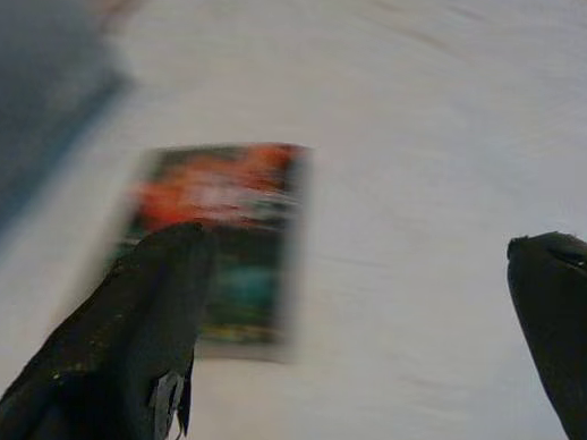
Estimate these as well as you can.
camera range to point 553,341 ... 3.1 inches
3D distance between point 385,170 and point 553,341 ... 14.5 inches
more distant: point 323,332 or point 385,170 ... point 385,170
